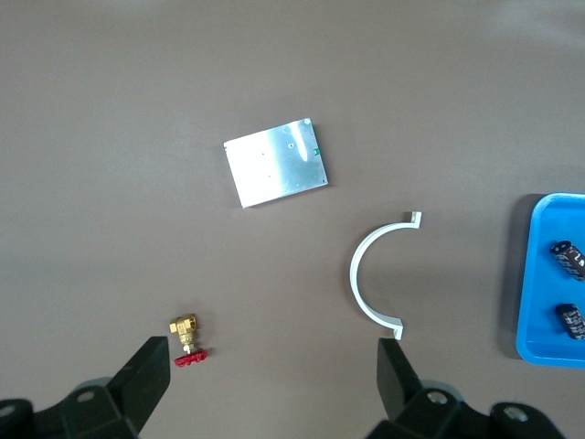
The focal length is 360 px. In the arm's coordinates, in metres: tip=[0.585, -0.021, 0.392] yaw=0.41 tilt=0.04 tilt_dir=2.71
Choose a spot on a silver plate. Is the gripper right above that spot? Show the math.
Silver plate: at (275, 162)
Going straight down, the gripper lands at: (296, 248)
Offset right in the image: about -0.026 m
Offset up in the image: about 0.131 m
Image right, in the arm's axes = (cos(yaw), sin(yaw)) = (cos(0.41), sin(0.41)) = (0.917, 0.399)
Image up, in the arm's axes = (-sin(yaw), cos(yaw)) = (-0.399, 0.917)
Move = offset right * image right + offset up * image up = -0.026 * (0.917, 0.399) + 0.131 * (-0.399, 0.917) = (-0.076, 0.110) m
New position = tip + move = (0.585, -0.021) + (-0.076, 0.110) = (0.509, 0.089) m
Length of the move = sqrt((-0.076)^2 + 0.110^2) = 0.134 m
Lined up (within 0.02 m)? 0.134 >= 0.02, so no
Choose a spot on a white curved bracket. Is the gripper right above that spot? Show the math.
White curved bracket: at (390, 322)
Going straight down, the gripper lands at: (296, 248)
Offset right in the image: about 0.144 m
Offset up in the image: about -0.115 m
Image right, in the arm's axes = (cos(yaw), sin(yaw)) = (cos(0.41), sin(0.41)) = (0.917, 0.399)
Image up, in the arm's axes = (-sin(yaw), cos(yaw)) = (-0.399, 0.917)
Move = offset right * image right + offset up * image up = 0.144 * (0.917, 0.399) + (-0.115) * (-0.399, 0.917) = (0.178, -0.048) m
New position = tip + move = (0.585, -0.021) + (0.178, -0.048) = (0.763, -0.069) m
Length of the move = sqrt(0.178^2 + (-0.048)^2) = 0.184 m
Lined up (within 0.02 m)? 0.184 >= 0.02, so no
